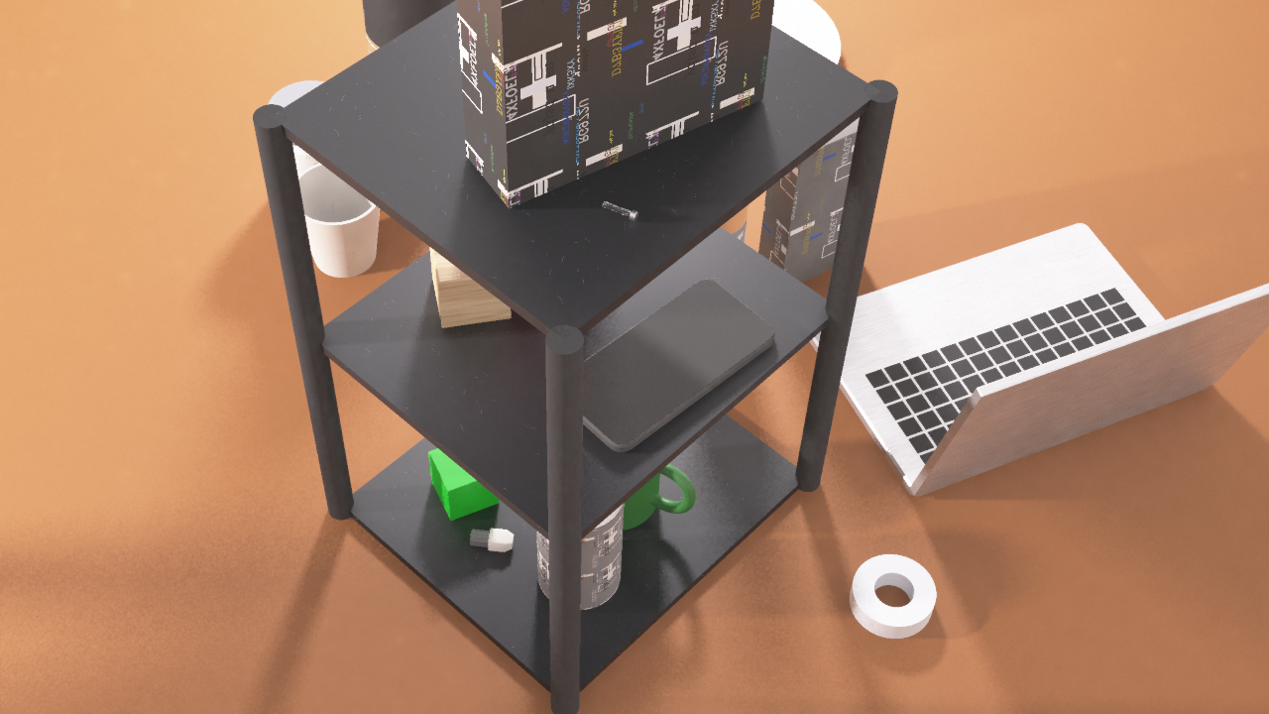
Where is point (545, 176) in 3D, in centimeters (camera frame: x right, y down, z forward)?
(-5.3, -10.8, 103.0)

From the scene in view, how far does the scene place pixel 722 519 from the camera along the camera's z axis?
1414 millimetres

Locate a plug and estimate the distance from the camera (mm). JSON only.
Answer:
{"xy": [493, 539], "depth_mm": 1381}

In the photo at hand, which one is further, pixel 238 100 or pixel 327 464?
pixel 238 100

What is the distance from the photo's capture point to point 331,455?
134.2 cm

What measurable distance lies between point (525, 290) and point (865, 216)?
299mm

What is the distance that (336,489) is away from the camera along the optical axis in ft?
4.52

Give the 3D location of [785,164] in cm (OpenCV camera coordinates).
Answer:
(9.4, -11.9, 106.4)

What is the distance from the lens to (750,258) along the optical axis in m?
1.30

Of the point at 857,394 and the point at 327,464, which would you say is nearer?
the point at 327,464

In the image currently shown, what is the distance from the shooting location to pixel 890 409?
1.49 m

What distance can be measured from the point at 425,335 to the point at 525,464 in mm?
137

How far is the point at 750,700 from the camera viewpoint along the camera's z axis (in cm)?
132.1

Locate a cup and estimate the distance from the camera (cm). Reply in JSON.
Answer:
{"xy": [338, 239], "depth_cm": 152.5}

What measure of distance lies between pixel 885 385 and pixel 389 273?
46.4 centimetres

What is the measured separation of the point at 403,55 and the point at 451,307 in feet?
0.66

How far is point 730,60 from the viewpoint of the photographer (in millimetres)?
1053

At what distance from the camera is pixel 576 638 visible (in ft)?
4.00
